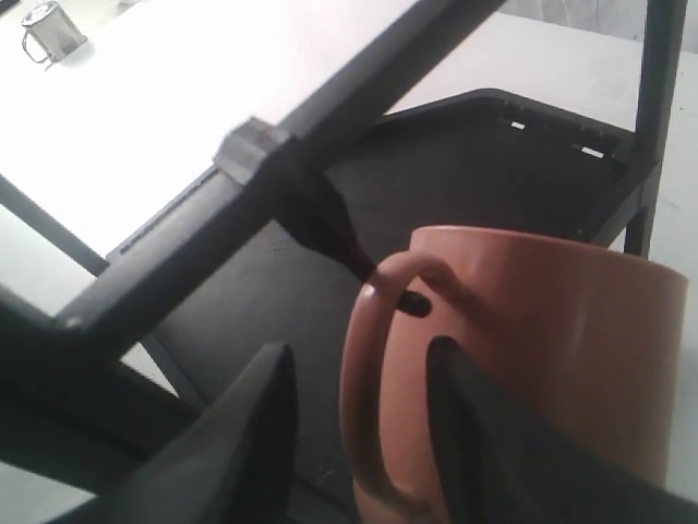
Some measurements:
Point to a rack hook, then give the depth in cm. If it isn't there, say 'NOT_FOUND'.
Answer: x=338, y=240, 12.1 centimetres
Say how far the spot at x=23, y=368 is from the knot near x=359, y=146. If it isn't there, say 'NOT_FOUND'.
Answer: NOT_FOUND
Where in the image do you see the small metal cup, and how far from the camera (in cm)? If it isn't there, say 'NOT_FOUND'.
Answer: x=49, y=28, 104.6 centimetres
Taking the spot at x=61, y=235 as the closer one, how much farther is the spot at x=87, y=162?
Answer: 43.5 centimetres
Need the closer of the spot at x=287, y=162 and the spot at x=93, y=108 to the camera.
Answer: The spot at x=287, y=162
